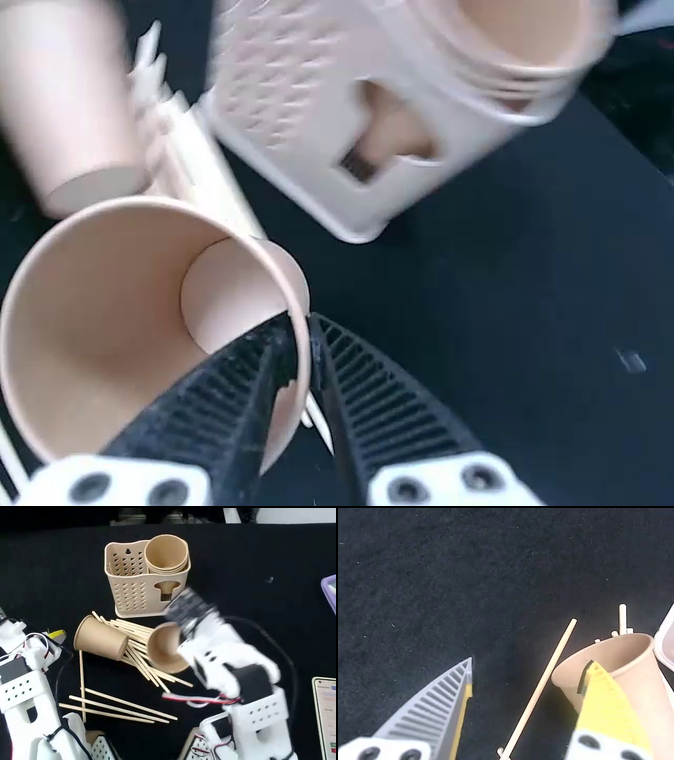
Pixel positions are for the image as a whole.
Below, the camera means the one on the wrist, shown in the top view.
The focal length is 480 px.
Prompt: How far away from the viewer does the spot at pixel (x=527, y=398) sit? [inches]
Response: 12.4 in

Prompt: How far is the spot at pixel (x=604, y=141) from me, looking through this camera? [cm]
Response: 39.3 cm

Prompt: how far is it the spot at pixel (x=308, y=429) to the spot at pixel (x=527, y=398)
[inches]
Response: 5.9 in

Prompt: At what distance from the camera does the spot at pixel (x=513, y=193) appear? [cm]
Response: 35.3 cm

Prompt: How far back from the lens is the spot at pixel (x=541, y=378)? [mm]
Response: 323 mm

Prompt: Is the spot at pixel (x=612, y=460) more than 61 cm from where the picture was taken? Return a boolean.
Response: false

